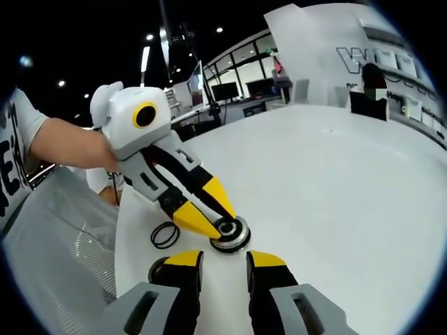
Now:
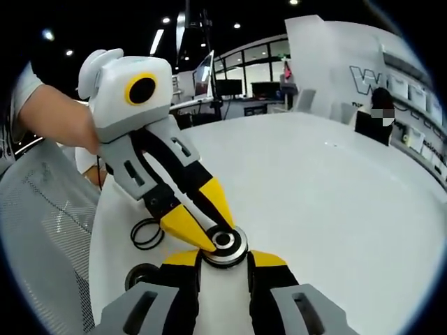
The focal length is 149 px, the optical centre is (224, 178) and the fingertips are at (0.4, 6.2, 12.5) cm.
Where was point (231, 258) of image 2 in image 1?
[234, 243]
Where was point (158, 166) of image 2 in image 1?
[168, 173]
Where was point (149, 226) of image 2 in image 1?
[167, 228]
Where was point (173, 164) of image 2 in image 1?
[179, 170]
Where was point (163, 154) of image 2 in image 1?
[170, 164]
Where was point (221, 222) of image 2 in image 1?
[224, 213]
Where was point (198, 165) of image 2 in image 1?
[200, 169]
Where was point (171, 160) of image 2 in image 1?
[177, 168]
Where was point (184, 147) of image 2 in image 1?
[187, 156]
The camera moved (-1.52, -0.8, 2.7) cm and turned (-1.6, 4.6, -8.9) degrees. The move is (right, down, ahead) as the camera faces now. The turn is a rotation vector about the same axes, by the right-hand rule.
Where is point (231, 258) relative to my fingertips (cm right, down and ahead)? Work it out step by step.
Match in image 1: (234, 243)
Lens distortion: too large to triangulate
Depth ≈ 10.8 cm
Right of the camera ≈ 0.5 cm
Down from the camera ≈ 6.5 cm
From the fingertips = (right, down, depth) − fingertips = (0.5, 6.5, 10.8) − (0.4, 6.2, 12.5) = (0.1, 0.3, -1.7) cm
Between the fingers? yes
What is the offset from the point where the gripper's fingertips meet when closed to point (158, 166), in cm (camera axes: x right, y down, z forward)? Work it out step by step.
Match in image 1: (168, 173)
Lens distortion: small
Without the rotation = (168, 173) rotated by (1.6, -4.6, 8.9) degrees = (156, 159)
Disparity in y = 159 − 166 = -7 px, too small to triangulate
Depth ≈ 30.0 cm
Right of the camera ≈ -14.4 cm
Down from the camera ≈ -2.6 cm
From the fingertips = (right, down, depth) − fingertips = (-14.4, -2.6, 30.0) − (0.4, 6.2, 12.5) = (-14.8, -8.8, 17.5) cm
Between the fingers? no
